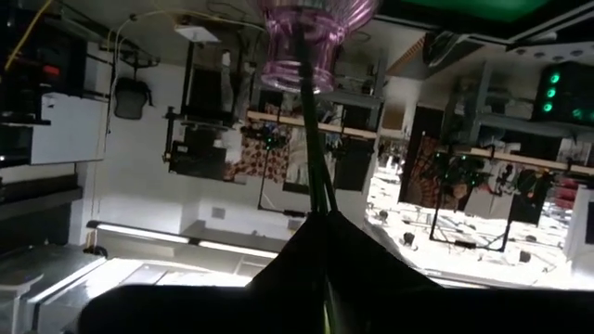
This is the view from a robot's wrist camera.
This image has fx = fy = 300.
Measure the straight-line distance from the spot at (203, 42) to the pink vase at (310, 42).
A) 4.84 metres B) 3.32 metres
B) 3.32 metres
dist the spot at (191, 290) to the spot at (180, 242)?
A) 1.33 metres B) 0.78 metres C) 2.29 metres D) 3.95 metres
D) 3.95 metres
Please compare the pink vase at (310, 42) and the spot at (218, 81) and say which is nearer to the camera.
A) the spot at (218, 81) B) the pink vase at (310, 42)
B) the pink vase at (310, 42)
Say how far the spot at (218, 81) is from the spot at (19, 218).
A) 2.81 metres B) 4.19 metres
A) 2.81 metres
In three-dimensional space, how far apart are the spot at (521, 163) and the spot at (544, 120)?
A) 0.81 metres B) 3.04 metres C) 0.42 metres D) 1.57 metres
C) 0.42 metres
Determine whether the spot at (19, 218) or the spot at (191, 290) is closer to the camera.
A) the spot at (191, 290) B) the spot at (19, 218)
A) the spot at (191, 290)
